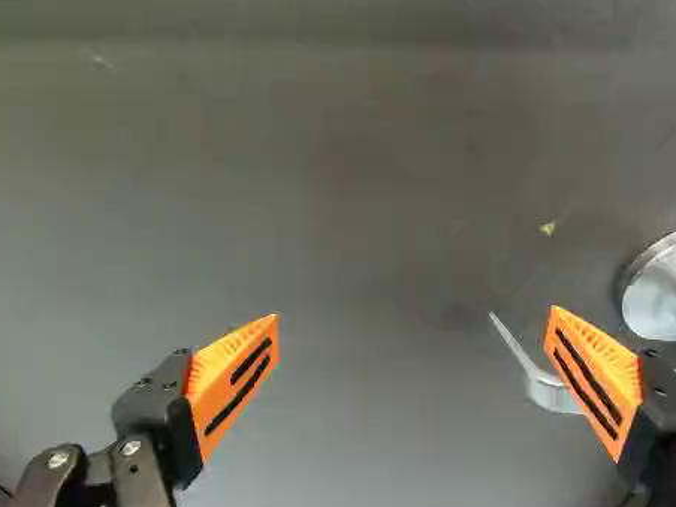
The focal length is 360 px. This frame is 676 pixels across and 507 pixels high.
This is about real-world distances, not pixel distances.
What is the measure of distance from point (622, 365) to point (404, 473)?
338 mm

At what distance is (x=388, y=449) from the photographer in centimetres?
36.5

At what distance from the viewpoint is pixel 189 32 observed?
0.178 metres

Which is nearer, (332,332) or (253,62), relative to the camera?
(253,62)

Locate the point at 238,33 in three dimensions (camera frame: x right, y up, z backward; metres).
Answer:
(-0.045, 0.101, -0.172)

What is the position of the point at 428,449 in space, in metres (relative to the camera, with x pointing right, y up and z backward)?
(0.090, -0.194, -0.350)

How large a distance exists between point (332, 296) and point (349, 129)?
0.119 metres

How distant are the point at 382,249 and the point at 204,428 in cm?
12.7

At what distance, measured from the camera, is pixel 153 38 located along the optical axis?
7.28 inches

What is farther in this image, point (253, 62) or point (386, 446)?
point (386, 446)

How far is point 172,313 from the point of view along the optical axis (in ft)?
1.013

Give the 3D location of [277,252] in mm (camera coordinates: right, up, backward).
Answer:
(-38, 1, -243)

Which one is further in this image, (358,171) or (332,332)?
(332,332)

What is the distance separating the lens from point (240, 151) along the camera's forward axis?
0.684 ft

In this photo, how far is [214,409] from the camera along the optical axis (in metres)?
0.145

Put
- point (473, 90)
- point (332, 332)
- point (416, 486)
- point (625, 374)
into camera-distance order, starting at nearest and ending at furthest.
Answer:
1. point (625, 374)
2. point (473, 90)
3. point (332, 332)
4. point (416, 486)

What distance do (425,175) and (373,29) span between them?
0.237 ft

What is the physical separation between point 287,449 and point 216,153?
32.9 cm

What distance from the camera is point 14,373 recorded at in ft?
1.419

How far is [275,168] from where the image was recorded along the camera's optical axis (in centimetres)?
20.8

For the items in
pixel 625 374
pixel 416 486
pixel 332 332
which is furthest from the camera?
pixel 416 486

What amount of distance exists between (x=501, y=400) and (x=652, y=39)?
0.867 feet

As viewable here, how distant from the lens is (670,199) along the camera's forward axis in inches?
6.10
